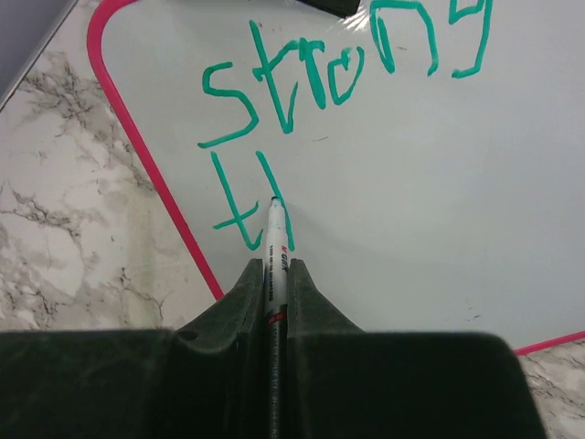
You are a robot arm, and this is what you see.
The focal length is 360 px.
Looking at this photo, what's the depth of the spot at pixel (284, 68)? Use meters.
About 0.163 meters.

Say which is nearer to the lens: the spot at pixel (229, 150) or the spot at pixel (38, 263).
It's the spot at pixel (229, 150).

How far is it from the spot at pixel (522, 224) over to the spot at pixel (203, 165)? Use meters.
The distance is about 0.182 meters.

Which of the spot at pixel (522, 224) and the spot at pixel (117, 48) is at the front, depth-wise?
Going with the spot at pixel (117, 48).

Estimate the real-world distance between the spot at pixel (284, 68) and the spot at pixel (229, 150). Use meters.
About 0.047 meters.

